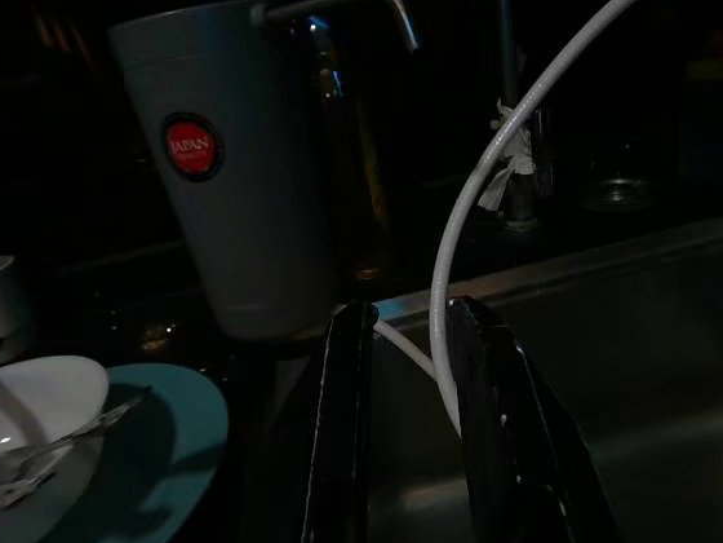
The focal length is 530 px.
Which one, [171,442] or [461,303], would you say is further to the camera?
[171,442]

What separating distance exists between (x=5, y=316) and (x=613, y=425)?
0.57 meters

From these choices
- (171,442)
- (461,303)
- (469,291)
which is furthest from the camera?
(469,291)

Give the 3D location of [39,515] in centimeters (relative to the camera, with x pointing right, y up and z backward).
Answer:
(-14.9, -11.3, -25.0)

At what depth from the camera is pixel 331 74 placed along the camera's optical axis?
41.7 centimetres

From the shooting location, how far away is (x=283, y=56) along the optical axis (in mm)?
356

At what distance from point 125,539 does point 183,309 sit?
0.893 ft

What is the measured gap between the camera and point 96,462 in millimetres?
282

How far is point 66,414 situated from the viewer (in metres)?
0.33

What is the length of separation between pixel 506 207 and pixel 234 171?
26.8 centimetres

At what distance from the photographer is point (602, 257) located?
1.538 ft

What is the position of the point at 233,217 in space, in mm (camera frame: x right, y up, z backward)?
(-91, 38, -374)

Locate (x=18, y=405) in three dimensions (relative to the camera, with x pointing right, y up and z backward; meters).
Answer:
(-0.215, -0.084, -0.337)

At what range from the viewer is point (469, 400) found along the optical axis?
0.09 metres

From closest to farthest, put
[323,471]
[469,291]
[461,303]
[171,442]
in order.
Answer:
[323,471] < [461,303] < [171,442] < [469,291]

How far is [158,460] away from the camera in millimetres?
303

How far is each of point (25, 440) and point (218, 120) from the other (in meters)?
0.23

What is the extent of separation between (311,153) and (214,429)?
209 millimetres

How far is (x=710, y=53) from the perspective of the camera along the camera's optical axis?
483 millimetres

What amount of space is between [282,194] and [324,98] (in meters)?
0.10

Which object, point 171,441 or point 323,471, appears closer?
point 323,471

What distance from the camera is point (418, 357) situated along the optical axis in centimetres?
45.3

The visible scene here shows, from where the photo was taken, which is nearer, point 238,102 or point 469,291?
point 238,102
